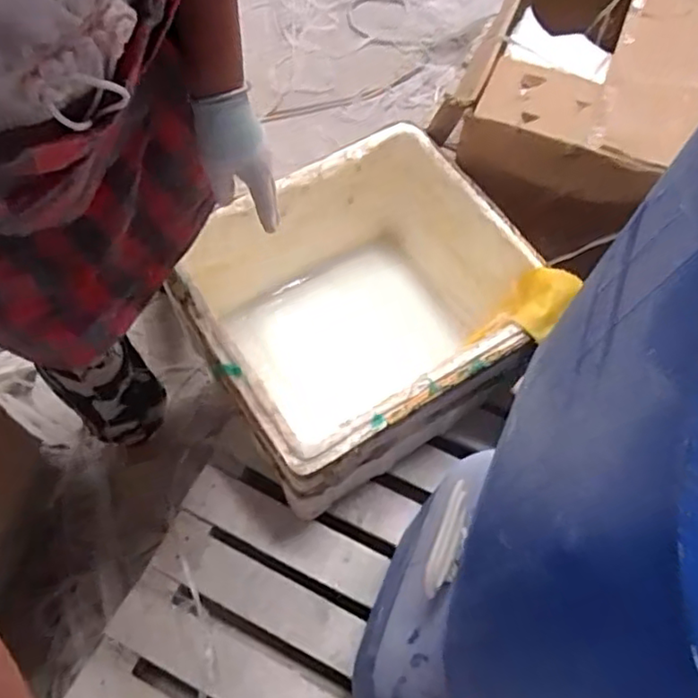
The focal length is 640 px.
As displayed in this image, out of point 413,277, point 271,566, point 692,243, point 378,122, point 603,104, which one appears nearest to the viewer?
point 692,243

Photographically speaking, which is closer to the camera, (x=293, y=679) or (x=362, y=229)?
(x=293, y=679)

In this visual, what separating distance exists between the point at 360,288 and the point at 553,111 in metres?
0.385

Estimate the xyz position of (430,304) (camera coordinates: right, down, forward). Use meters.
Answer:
(0.132, -0.072, 1.026)

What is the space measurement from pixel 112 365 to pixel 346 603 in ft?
1.581

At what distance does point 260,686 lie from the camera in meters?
0.850

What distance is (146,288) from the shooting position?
684 millimetres

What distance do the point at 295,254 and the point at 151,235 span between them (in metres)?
0.364

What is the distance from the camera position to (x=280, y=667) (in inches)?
34.02

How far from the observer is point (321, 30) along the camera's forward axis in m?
1.394

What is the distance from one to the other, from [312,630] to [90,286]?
1.874 feet

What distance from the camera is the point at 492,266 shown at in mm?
899

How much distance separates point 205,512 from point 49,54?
785mm

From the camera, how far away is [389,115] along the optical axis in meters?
1.373

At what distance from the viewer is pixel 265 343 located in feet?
3.367

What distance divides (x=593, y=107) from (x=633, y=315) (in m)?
0.706

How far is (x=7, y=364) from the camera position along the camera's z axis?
1.014 meters

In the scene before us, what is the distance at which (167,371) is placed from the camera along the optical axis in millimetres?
1129

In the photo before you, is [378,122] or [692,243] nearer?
[692,243]

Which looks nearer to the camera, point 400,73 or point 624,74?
point 624,74

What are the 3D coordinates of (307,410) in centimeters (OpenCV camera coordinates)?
(-6.7, 10.0, 102.6)

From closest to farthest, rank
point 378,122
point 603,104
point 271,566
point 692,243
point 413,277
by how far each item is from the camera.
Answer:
point 692,243 → point 603,104 → point 271,566 → point 413,277 → point 378,122

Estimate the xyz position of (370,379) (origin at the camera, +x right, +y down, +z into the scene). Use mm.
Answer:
(35, 49, 1031)
